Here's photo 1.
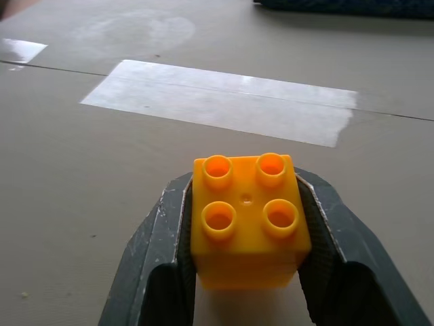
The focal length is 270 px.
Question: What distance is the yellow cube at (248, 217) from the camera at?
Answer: The depth of the yellow cube at (248, 217) is 7.5 cm.

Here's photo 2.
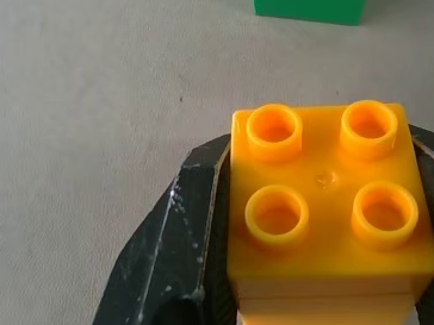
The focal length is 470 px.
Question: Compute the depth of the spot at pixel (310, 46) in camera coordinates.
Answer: The spot at pixel (310, 46) lies at roughly 12.3 cm from the camera.

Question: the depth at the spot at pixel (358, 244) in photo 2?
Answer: The distance from the camera to the spot at pixel (358, 244) in photo 2 is 7.3 cm.

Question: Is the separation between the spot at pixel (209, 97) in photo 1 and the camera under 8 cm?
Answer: No

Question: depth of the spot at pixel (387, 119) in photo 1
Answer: Seen from the camera, the spot at pixel (387, 119) in photo 1 lies at a depth of 16.7 cm.

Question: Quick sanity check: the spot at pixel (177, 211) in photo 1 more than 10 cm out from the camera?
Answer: No

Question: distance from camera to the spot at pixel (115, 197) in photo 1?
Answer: The spot at pixel (115, 197) in photo 1 sits 12.1 cm from the camera.

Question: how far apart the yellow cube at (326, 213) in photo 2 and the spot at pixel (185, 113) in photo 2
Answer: Taking depth into account, the yellow cube at (326, 213) in photo 2 and the spot at pixel (185, 113) in photo 2 are 5.3 cm apart.

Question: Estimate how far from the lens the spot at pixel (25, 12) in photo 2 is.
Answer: From the lens, the spot at pixel (25, 12) in photo 2 is about 13.9 cm away.

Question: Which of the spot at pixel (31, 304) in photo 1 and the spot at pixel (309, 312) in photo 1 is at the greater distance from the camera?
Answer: For the spot at pixel (31, 304) in photo 1 versus the spot at pixel (309, 312) in photo 1, the deeper object is the spot at pixel (31, 304) in photo 1.

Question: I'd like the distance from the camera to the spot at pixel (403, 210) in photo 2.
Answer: Looking through the camera, the spot at pixel (403, 210) in photo 2 is about 7.2 cm away.

